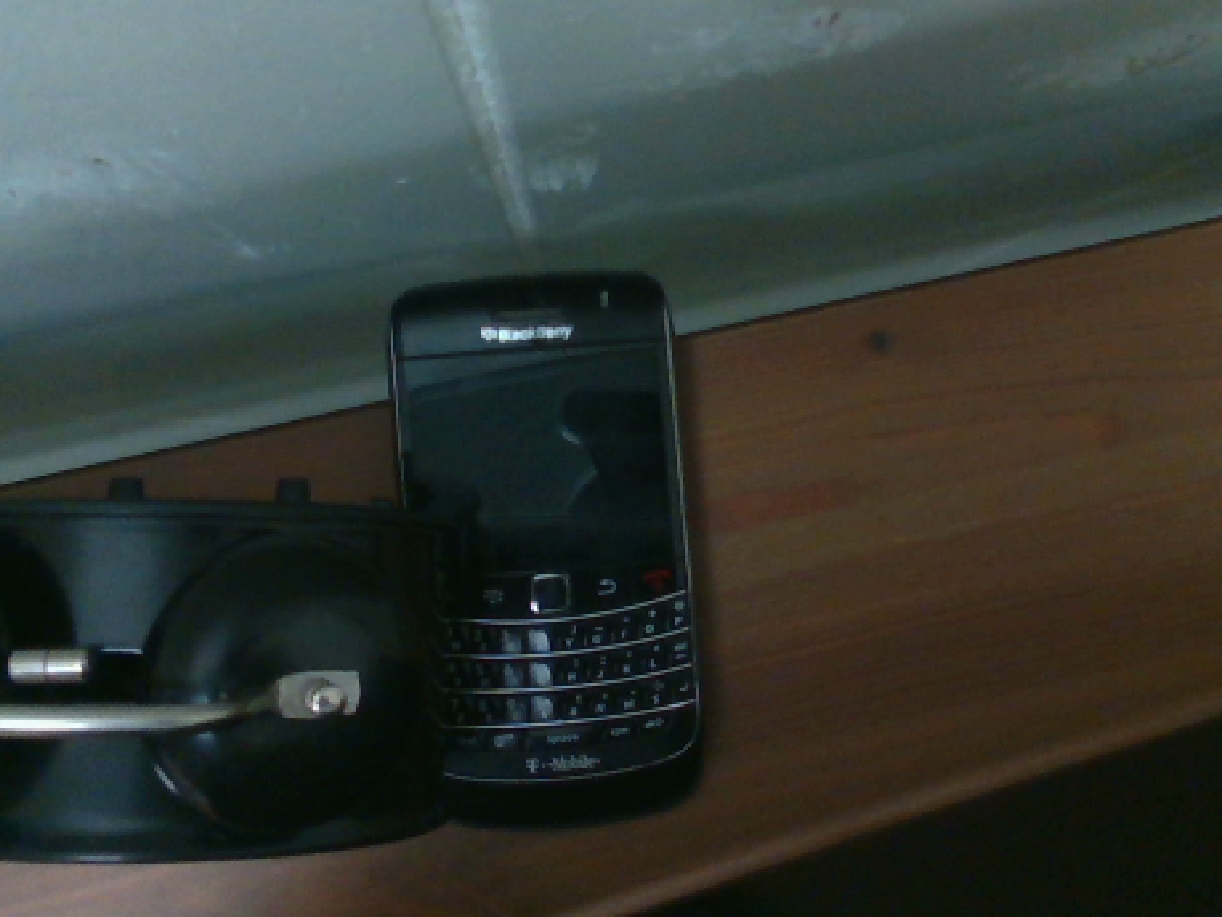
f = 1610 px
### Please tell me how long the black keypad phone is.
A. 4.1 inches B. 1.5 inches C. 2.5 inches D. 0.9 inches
A. 4.1 inches

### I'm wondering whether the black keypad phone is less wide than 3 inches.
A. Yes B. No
A. Yes

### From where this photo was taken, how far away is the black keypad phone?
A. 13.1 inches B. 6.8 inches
A. 13.1 inches

